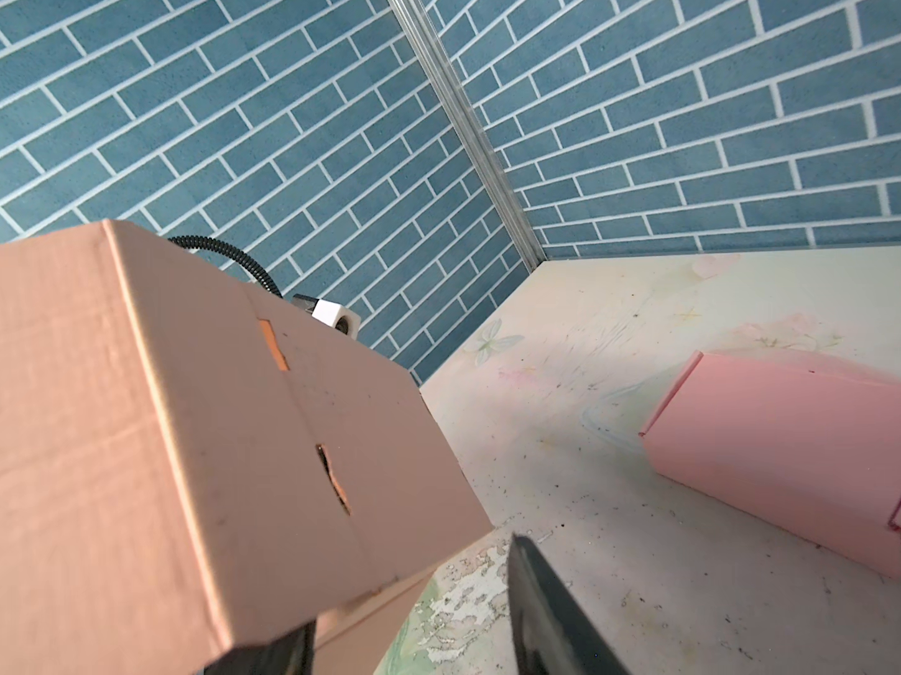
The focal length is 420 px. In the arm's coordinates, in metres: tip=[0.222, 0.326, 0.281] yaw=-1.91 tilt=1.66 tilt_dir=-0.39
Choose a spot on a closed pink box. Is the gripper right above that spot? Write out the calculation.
Closed pink box: at (808, 466)
Spot straight below the gripper: below the picture
Gap right in the picture ≈ 0.168 m
Gap up in the picture ≈ 0.151 m
Picture right, in the arm's axes = (cos(yaw), sin(yaw)) = (cos(-1.91), sin(-1.91)) = (-0.333, -0.943)
Picture up, in the arm's axes = (-sin(yaw), cos(yaw)) = (0.943, -0.333)
Move = gap right × picture right + gap up × picture up = 0.168 × (-0.333, -0.943) + 0.151 × (0.943, -0.333) = (0.086, -0.209) m
Goal = tip + move = (0.222, 0.326) + (0.086, -0.209) = (0.308, 0.117) m
Length of the move = √(0.086² + (-0.209)²) = 0.226 m
Lined up (within 0.02 m)? 0.226 ≥ 0.02, so no
